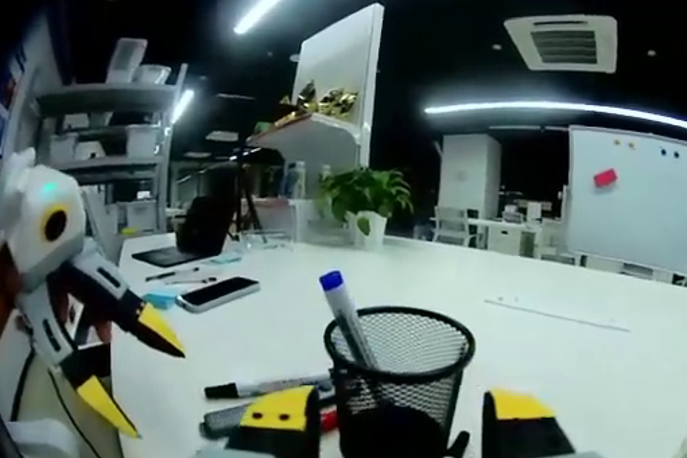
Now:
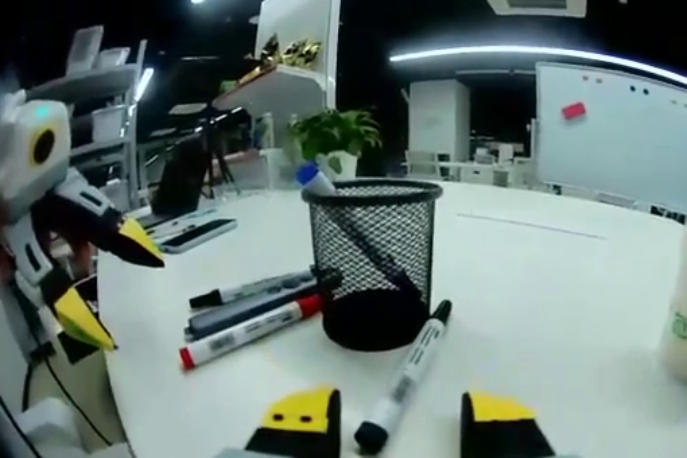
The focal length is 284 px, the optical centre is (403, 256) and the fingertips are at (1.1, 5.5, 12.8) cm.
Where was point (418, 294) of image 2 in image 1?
[436, 423]
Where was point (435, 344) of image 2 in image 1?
out of view
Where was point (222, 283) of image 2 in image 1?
[239, 371]
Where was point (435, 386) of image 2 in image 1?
out of view
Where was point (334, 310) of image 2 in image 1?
[351, 429]
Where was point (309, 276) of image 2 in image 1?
[328, 385]
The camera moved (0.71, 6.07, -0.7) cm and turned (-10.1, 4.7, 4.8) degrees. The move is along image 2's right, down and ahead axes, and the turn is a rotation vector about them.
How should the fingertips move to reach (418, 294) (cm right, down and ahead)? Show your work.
Same point in image 1: (436, 423)
Lens distortion: too large to triangulate
Depth by eye ≈ 17.2 cm
Right of the camera = (x - centre x) * depth / focal length = (418 - 403) * 17.2 / 284 = 0.9 cm
Down from the camera = (y - centre y) * depth / focal length = (294 - 256) * 17.2 / 284 = 2.3 cm
From the fingertips = (right, down, depth) - fingertips = (0.9, 2.3, 17.2) - (1.1, 5.5, 12.8) = (-0.2, -3.2, 4.4) cm
Would closing now pinch that exact spot? no
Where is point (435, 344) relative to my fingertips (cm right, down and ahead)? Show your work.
Same point in image 1: out of view, so can't triangulate
Depth by eye ≈ 16.5 cm
Right of the camera ≈ 2.0 cm
Down from the camera ≈ 5.3 cm
From the fingertips = (right, down, depth) - fingertips = (2.0, 5.3, 16.5) - (1.1, 5.5, 12.8) = (0.9, -0.2, 3.7) cm
Would closing now pinch that exact spot? no
